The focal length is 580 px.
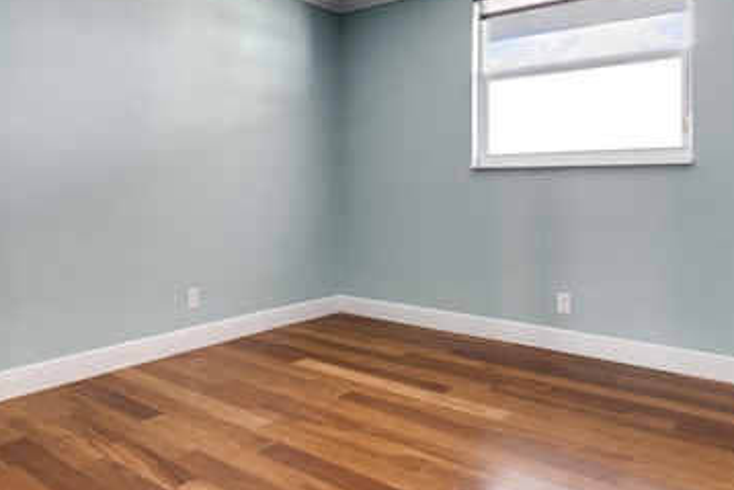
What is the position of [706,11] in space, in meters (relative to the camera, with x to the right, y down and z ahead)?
(1.80, -1.26, 3.14)

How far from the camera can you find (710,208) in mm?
3254

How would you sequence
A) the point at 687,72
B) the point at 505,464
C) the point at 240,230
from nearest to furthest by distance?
the point at 505,464 → the point at 687,72 → the point at 240,230

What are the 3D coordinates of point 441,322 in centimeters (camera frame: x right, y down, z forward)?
(51, 53, 426)

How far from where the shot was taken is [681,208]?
10.9 ft

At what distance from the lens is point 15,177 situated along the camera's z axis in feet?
8.81

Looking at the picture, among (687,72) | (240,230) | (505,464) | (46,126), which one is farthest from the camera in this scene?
(240,230)

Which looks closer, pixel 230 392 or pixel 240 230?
pixel 230 392

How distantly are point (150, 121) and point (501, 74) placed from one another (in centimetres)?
231

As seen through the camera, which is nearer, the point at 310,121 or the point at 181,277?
the point at 181,277

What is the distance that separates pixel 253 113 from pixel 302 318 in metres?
1.57

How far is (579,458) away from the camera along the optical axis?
7.70 feet

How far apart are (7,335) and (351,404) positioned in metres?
1.67

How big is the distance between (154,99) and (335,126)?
1691 millimetres

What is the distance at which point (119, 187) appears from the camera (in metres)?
3.14

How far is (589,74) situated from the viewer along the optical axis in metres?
3.60

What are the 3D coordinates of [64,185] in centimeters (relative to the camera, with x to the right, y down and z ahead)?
(-157, -31, 288)

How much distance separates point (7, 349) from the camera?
274 cm

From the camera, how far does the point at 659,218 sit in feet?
11.2

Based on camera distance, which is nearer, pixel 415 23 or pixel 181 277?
pixel 181 277

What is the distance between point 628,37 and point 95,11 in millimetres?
3038

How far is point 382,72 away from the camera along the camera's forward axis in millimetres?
4403

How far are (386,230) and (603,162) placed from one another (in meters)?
1.63
